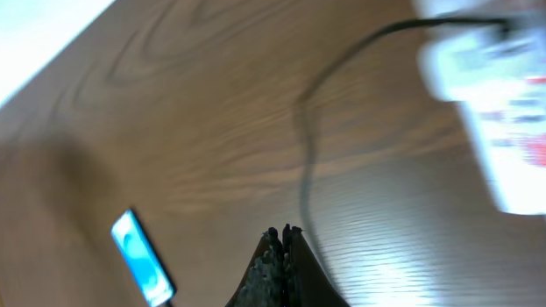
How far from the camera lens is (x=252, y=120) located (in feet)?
1.150

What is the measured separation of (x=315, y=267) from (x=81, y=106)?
1.882ft

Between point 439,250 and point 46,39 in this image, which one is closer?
point 439,250

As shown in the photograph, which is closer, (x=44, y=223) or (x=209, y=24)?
(x=209, y=24)

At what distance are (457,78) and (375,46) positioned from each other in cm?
9.5

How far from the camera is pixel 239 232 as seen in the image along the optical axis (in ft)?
1.245

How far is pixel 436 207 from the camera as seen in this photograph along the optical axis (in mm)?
269

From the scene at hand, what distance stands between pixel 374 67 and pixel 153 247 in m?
0.421

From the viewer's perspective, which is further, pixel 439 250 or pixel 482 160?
pixel 439 250

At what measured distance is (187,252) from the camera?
0.429 m

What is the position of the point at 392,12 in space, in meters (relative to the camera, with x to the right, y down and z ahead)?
(0.113, -0.134, 0.267)

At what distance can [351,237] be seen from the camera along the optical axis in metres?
0.310

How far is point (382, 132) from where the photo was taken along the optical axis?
284mm

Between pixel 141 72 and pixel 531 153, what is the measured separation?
18.38 inches

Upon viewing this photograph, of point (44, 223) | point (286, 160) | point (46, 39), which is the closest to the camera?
point (286, 160)

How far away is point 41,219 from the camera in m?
0.627

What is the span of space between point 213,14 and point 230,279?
0.354 m

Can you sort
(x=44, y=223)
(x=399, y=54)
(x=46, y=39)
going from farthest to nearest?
(x=44, y=223)
(x=46, y=39)
(x=399, y=54)

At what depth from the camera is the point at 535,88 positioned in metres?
0.208

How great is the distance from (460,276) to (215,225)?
289mm

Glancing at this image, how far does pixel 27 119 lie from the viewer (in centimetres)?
60.3

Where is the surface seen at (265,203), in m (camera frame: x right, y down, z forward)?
(-0.010, 0.063, 0.356)

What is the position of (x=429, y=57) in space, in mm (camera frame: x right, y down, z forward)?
(143, -88, 258)
